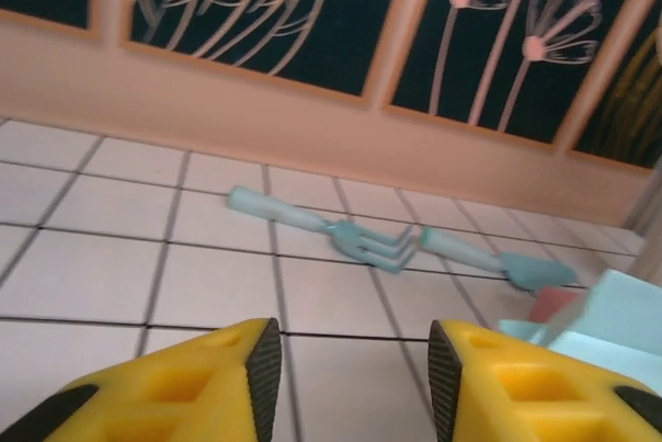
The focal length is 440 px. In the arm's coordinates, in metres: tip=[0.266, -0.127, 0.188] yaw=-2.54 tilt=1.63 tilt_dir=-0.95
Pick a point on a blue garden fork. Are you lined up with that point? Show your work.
Blue garden fork: at (329, 231)
Spot straight below the gripper: below the image
Gap right in the image: about 0.027 m
Gap up in the image: about 0.339 m
Image right, in the arm's axes = (cos(yaw), sin(yaw)) = (cos(-2.54), sin(-2.54)) = (-0.824, -0.566)
Image up, in the arm's axes = (-sin(yaw), cos(yaw)) = (0.566, -0.824)
Move = gap right * image right + gap up * image up = 0.027 * (-0.824, -0.566) + 0.339 * (0.566, -0.824) = (0.170, -0.295) m
New position = tip + move = (0.266, -0.127) + (0.170, -0.295) = (0.436, -0.422) m
Length of the move = sqrt(0.170^2 + (-0.295)^2) = 0.340 m
Lined up (within 0.02 m)? 0.340 >= 0.02, so no
